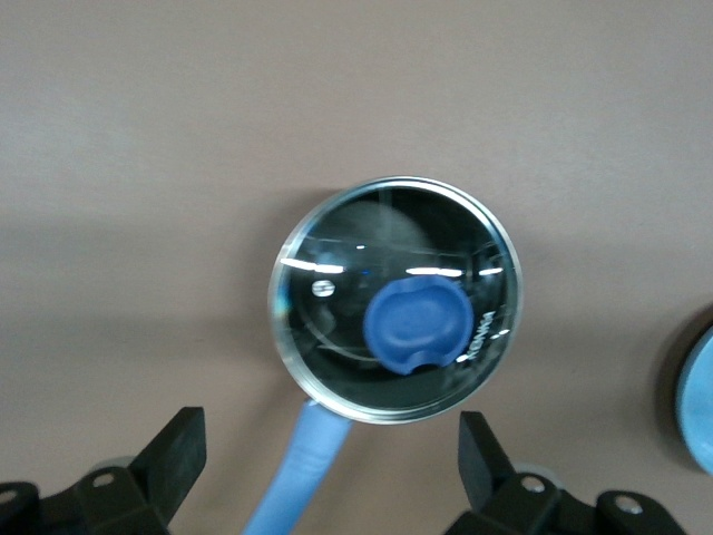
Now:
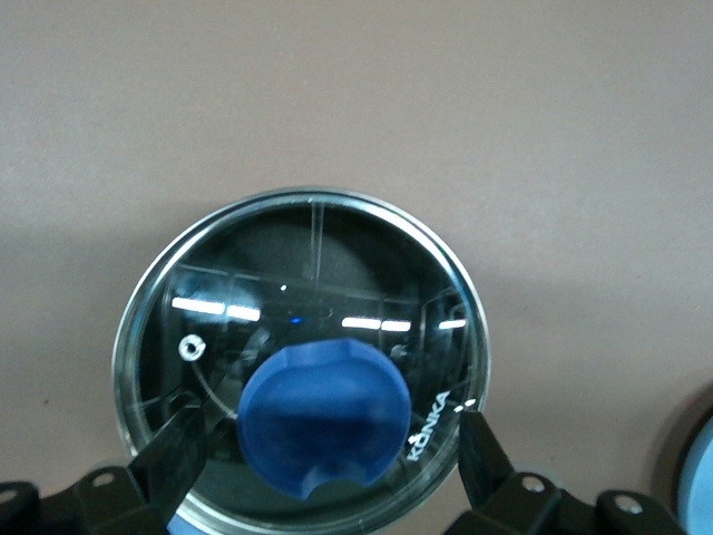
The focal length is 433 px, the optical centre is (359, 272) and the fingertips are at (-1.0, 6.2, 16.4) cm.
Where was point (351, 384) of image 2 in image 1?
[434, 302]
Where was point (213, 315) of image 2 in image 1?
[330, 269]
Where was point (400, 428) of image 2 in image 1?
[467, 328]
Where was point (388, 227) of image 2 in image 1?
[444, 200]
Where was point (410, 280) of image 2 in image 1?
[458, 238]
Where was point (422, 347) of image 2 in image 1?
[471, 284]
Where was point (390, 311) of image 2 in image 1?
[444, 262]
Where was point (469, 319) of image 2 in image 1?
[505, 265]
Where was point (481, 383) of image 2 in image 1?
[516, 310]
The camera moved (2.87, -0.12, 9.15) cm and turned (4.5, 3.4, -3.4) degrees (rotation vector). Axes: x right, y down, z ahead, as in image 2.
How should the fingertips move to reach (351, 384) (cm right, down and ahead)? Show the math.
Same point in image 1: (434, 302)
Lens distortion: small
Corrected for the turn = (434, 302) rotated by (-4.5, -3.4, 3.4) degrees = (405, 340)
Shift in x = 405 − 351 = 54 px
Pixels from centre = 405 − 359 = 46 px
Depth = (focal length × move right − pixels from centre × move ahead) / shift = (433 × 2.87 − 46 × 9.15) / 54 = (1242.71 − 420.9) / 54 = 821.81 / 54 = 15.2 cm
Right of the camera = (x − centre x) × depth / focal length = (351 − 359) × 15.2 / 433 = -0.3 cm
Down from the camera = (y − centre y) × depth / focal length = (384 − 272) × 15.2 / 433 = 3.9 cm
Offset = (right, down, depth) − fingertips = (-0.3, 3.9, 15.2) − (-1.0, 6.2, 16.4) = (0.7, -2.3, -1.2) cm
Would closing now pinch that exact spot? no
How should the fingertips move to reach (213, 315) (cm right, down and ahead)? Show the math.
Same point in image 1: (330, 269)
Lens distortion: small
Corrected for the turn = (330, 269) rotated by (-4.5, -3.4, 3.4) degrees = (303, 301)
Shift in x = 303 − 213 = 90 px
Pixels from centre = 303 − 359 = -56 px
Depth = (focal length × move right − pixels from centre × move ahead) / shift = (433 × 2.87 − (-56) × 9.15) / 90 = (1242.71 − (-512.4)) / 90 = 1755.11 / 90 = 19.5 cm
Right of the camera = (x − centre x) × depth / focal length = (213 − 359) × 19.5 / 433 = -6.6 cm
Down from the camera = (y − centre y) × depth / focal length = (315 − 272) × 19.5 / 433 = 1.9 cm
Offset = (right, down, depth) − fingertips = (-6.6, 1.9, 19.5) − (-1.0, 6.2, 16.4) = (-5.6, -4.3, 3.1) cm
Would closing now pinch that exact spot? no
